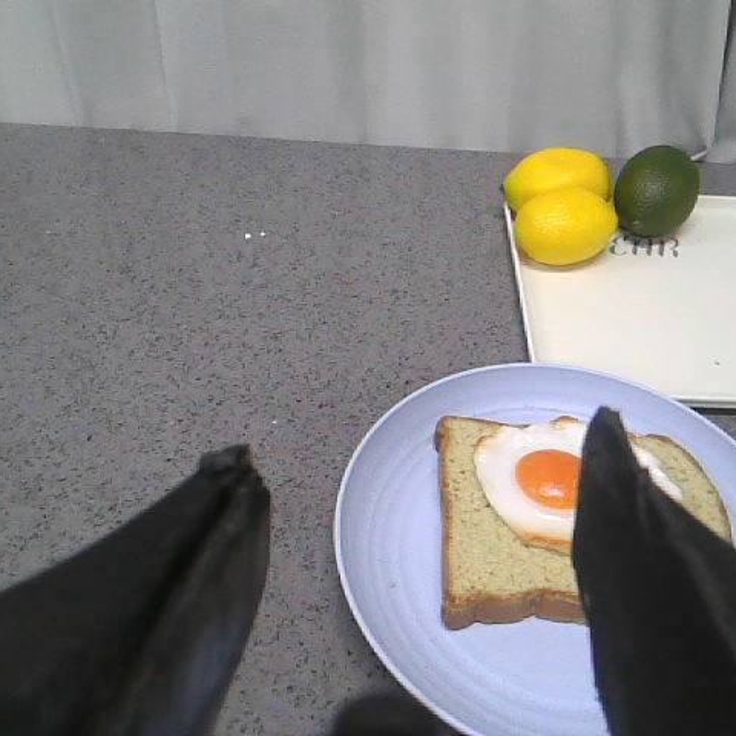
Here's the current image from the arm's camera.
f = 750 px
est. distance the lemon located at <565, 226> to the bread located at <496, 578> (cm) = 29.5
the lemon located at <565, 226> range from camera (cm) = 55.5
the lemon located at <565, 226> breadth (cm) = 7.8
